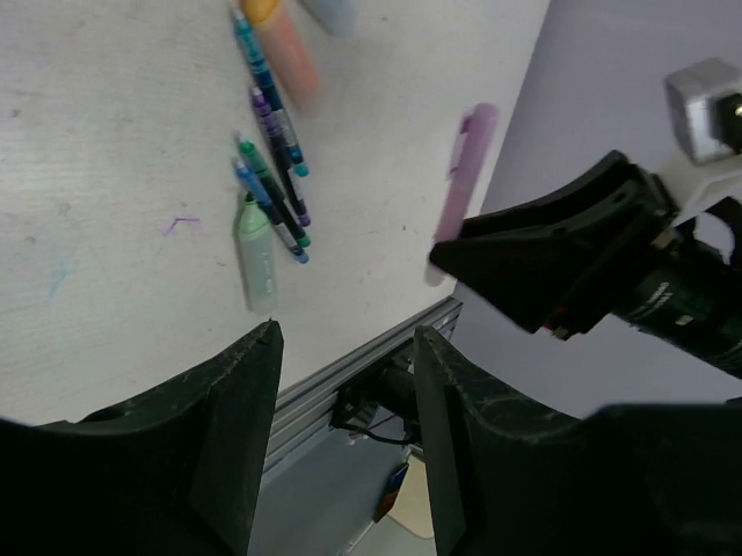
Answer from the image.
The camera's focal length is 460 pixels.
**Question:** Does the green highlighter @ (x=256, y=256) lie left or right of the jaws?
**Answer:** Left.

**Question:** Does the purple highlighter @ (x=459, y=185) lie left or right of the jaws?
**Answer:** Right.

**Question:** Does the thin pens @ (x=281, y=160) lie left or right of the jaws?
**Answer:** Left.

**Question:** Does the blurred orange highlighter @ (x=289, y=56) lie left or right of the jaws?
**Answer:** Left.

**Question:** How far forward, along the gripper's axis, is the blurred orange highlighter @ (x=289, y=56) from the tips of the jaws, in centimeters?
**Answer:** About 19.4 centimeters.

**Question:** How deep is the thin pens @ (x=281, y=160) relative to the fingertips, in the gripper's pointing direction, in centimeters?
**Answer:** About 17.9 centimeters.

